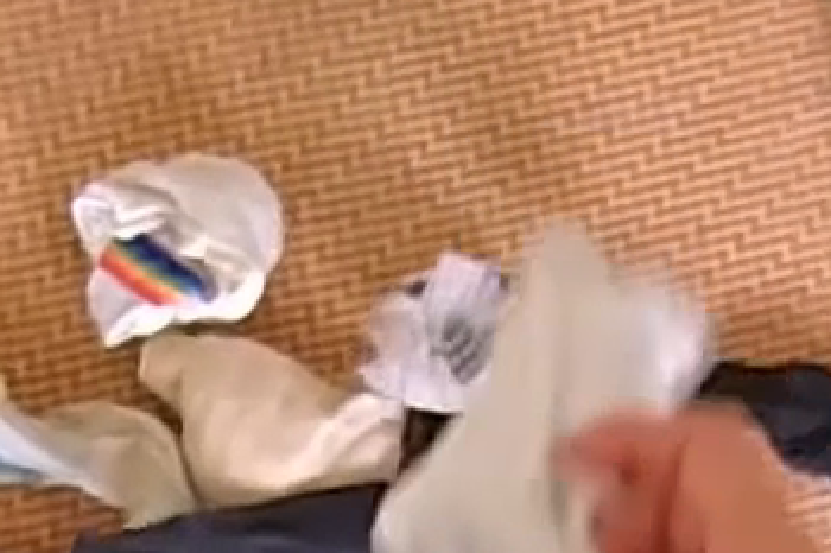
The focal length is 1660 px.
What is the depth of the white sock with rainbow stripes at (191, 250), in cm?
53.8
